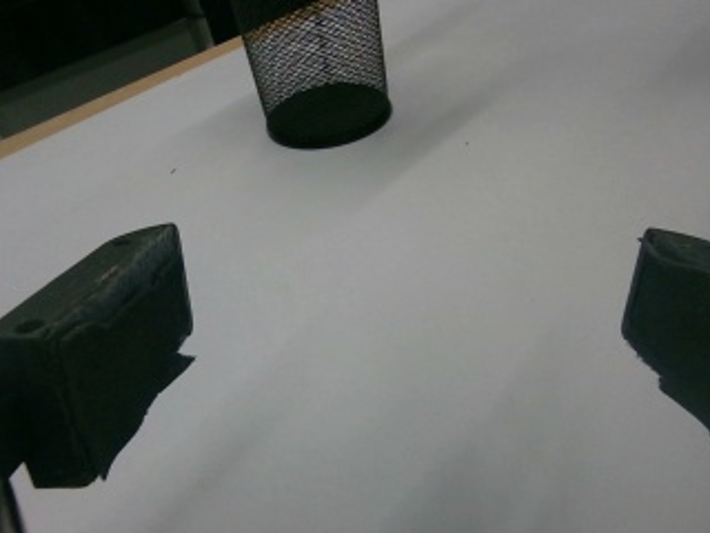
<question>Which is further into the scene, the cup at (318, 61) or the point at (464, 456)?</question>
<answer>The cup at (318, 61) is farther.</answer>
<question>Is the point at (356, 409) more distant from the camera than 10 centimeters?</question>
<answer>Yes</answer>
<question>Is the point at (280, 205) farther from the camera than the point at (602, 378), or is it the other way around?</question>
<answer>The point at (280, 205) is farther.</answer>
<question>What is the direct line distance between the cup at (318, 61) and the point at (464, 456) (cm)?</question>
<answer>22.4 centimeters or so.</answer>
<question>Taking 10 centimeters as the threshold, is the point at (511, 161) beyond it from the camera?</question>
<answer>Yes</answer>
